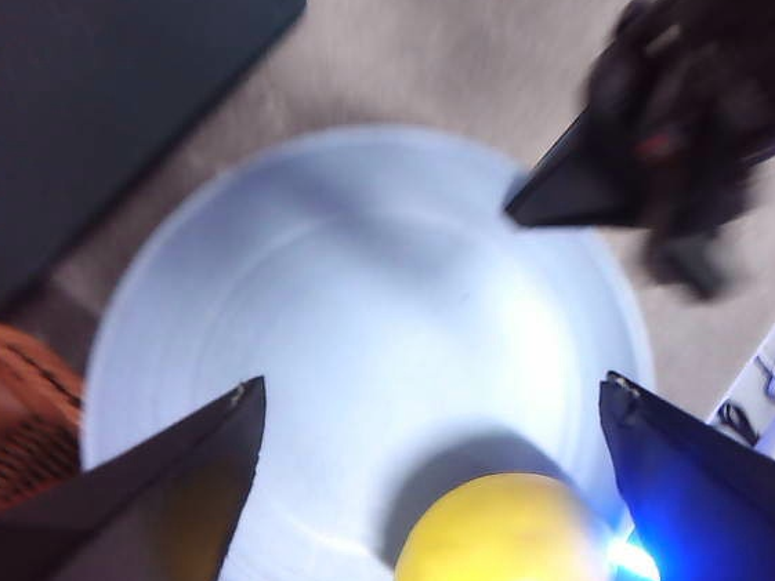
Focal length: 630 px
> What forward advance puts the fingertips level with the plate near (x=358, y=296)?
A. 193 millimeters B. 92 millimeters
A
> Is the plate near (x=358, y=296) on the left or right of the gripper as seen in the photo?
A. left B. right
A
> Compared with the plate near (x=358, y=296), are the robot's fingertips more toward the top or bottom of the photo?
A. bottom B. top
A
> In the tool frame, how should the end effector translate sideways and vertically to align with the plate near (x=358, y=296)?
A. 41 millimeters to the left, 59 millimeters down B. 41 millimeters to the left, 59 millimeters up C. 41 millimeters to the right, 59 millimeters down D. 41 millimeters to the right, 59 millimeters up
A
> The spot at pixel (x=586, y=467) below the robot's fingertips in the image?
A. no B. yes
B
